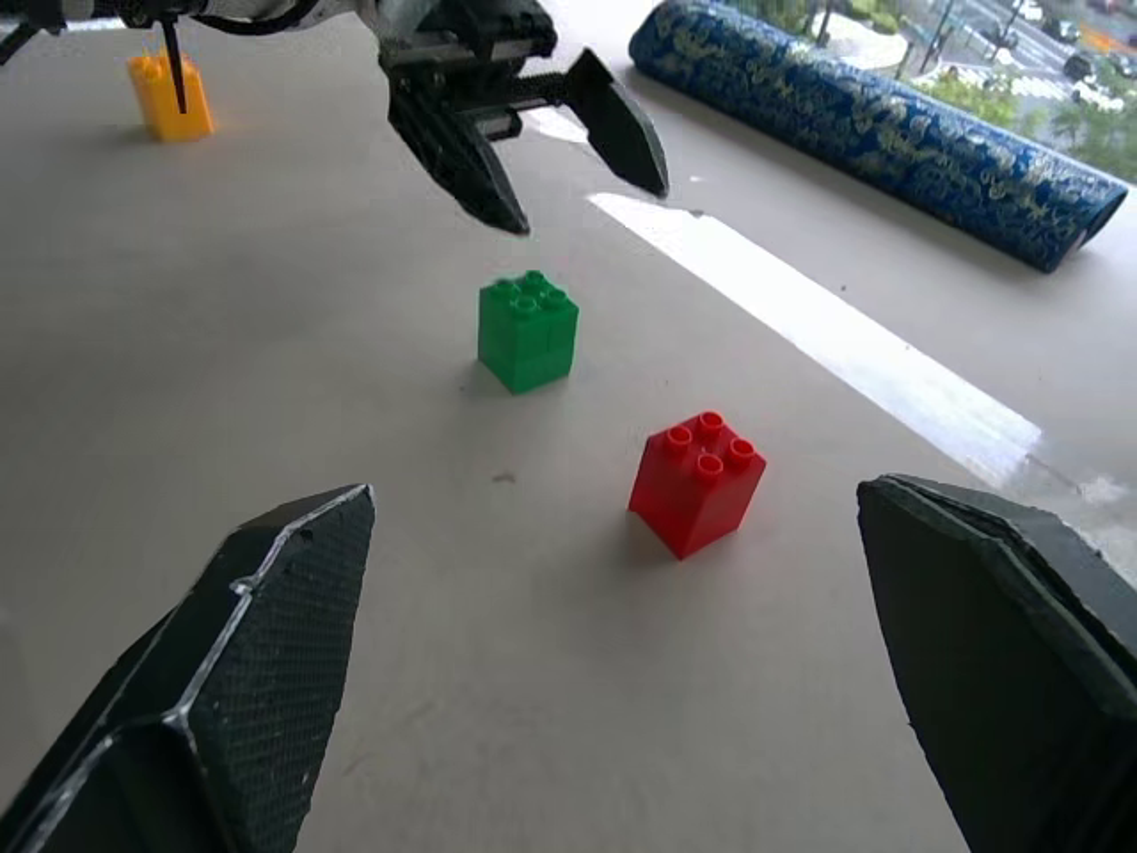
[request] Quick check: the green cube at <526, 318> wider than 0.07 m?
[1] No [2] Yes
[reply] 1
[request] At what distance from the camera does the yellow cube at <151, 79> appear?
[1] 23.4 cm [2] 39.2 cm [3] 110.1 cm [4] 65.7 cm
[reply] 2
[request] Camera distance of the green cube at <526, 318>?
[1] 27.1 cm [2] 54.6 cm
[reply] 1
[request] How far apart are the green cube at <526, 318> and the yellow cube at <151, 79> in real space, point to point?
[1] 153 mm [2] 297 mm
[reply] 2
